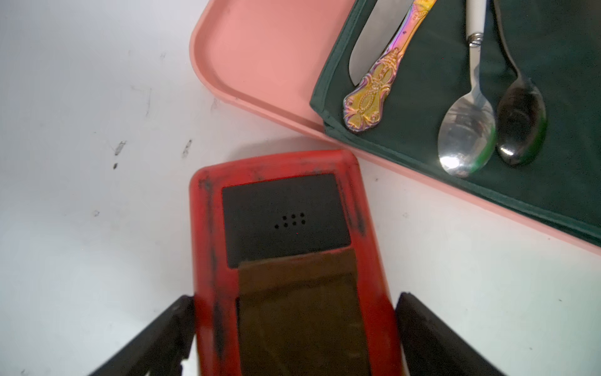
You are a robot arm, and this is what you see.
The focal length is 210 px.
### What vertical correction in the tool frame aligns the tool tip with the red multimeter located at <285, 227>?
0.03 m up

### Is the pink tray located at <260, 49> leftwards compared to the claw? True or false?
true

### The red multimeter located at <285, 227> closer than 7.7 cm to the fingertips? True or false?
true

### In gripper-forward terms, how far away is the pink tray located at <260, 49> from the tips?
0.11 m

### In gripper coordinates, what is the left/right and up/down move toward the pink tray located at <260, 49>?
0.03 m left; 0.10 m up

